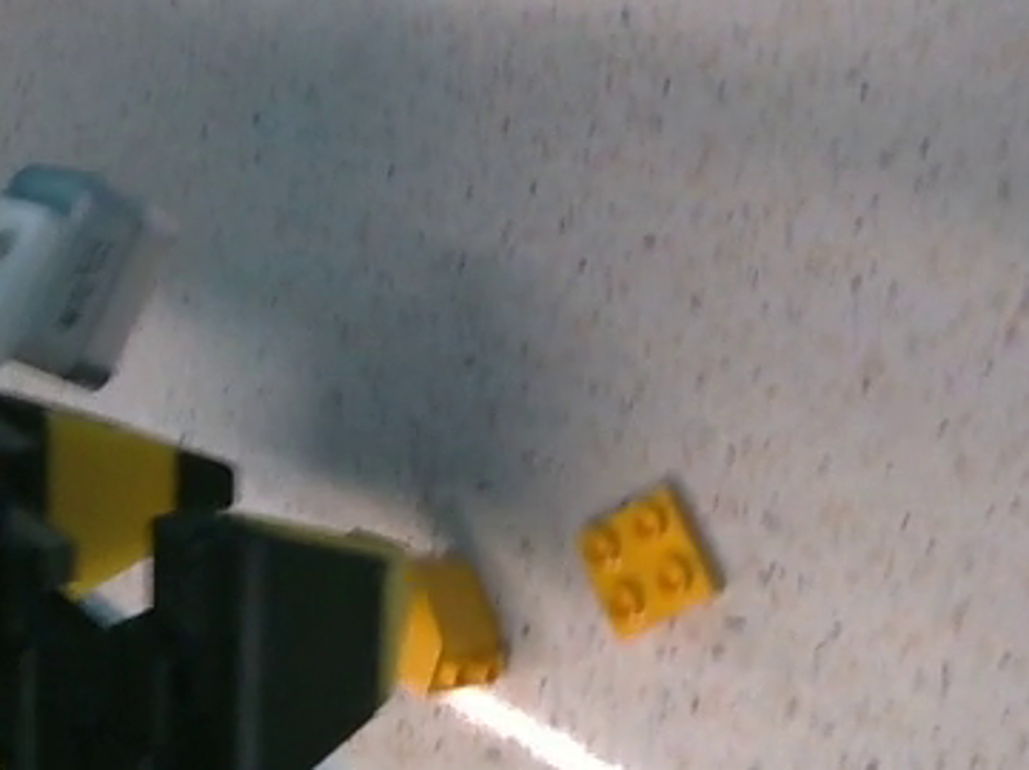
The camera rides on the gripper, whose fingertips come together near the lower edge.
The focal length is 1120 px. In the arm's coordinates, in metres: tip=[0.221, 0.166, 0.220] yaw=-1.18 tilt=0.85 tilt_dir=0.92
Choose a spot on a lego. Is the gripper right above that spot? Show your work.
Lego: at (648, 563)
Spot straight below the gripper: (969, 641)
Error right in the picture: about -0.079 m
Error up in the picture: about 0.019 m
Picture right, in the arm's axes = (cos(yaw), sin(yaw)) = (cos(-1.18), sin(-1.18)) = (0.381, -0.925)
Picture up, in the arm's axes = (-sin(yaw), cos(yaw)) = (0.925, 0.381)
Move = error right * picture right + error up * picture up = -0.079 * (0.381, -0.925) + 0.019 * (0.925, 0.381) = (-0.013, 0.080) m
Goal = tip + move = (0.221, 0.166) + (-0.013, 0.080) = (0.208, 0.246) m
Length of the move = sqrt((-0.013)^2 + 0.080^2) = 0.081 m
Lined up (within 0.02 m)? 0.081 >= 0.02, so no
